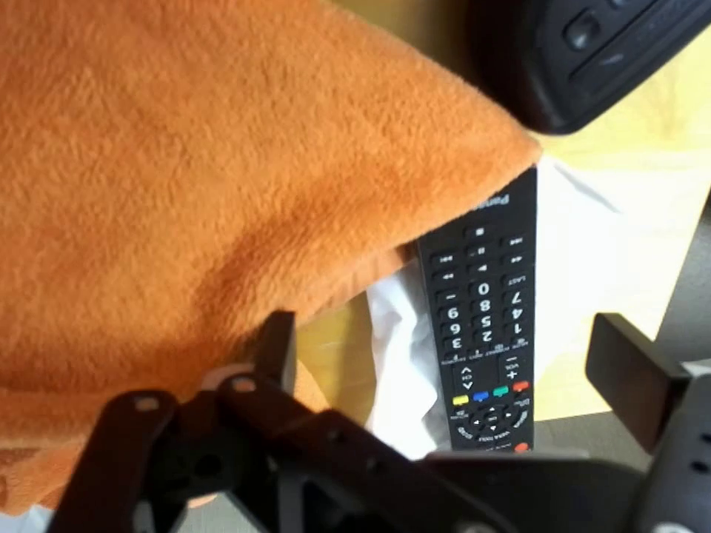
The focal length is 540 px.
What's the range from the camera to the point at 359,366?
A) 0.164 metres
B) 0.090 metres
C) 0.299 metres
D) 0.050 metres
C

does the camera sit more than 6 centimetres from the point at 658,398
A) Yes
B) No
A

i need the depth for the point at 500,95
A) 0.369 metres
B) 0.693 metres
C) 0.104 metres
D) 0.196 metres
D

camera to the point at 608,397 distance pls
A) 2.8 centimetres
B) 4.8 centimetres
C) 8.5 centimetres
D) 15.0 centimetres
D

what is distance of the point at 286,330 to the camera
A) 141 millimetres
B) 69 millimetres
A

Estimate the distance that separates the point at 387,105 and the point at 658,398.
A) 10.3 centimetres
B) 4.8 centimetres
A

